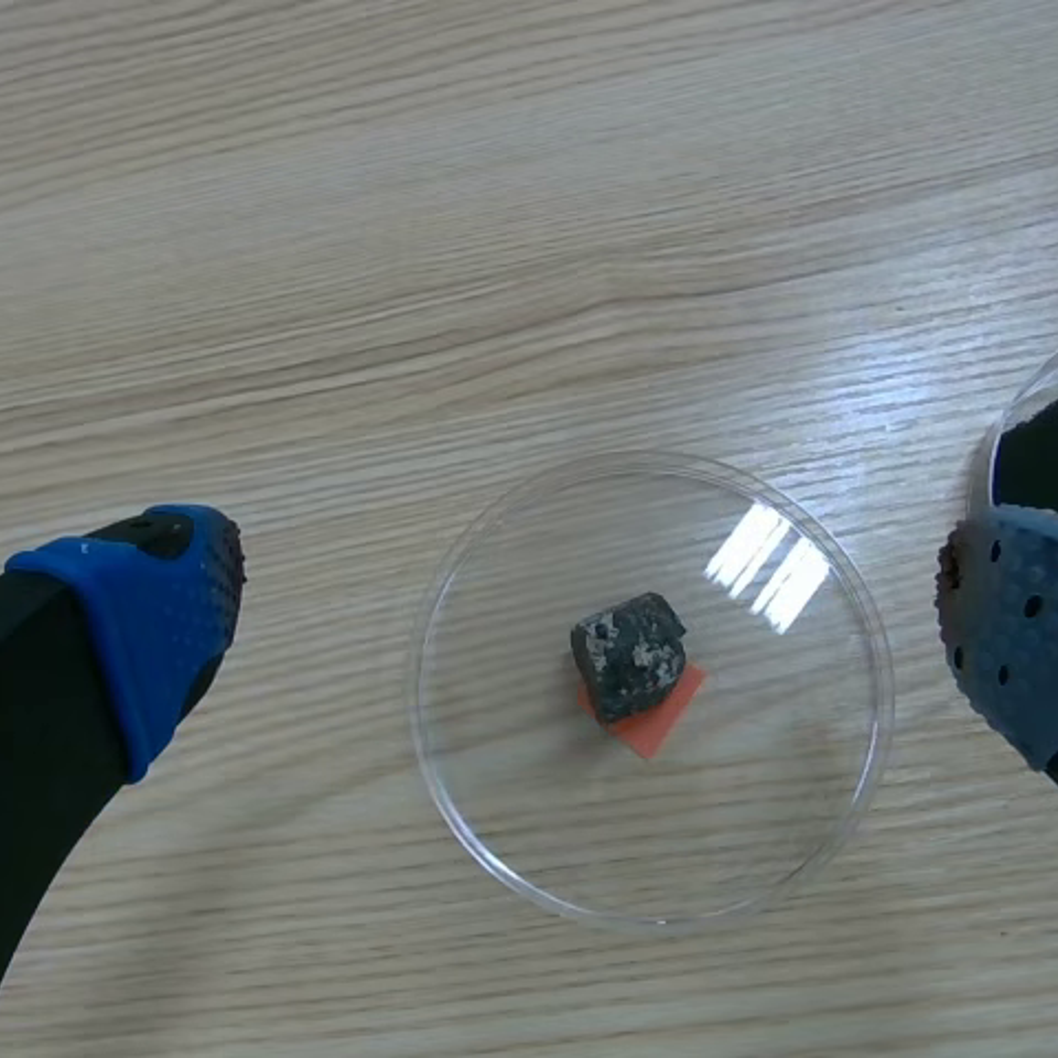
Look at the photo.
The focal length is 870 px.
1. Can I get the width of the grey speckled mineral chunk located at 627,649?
about 2.0 cm
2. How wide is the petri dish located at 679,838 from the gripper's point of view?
about 9.7 cm
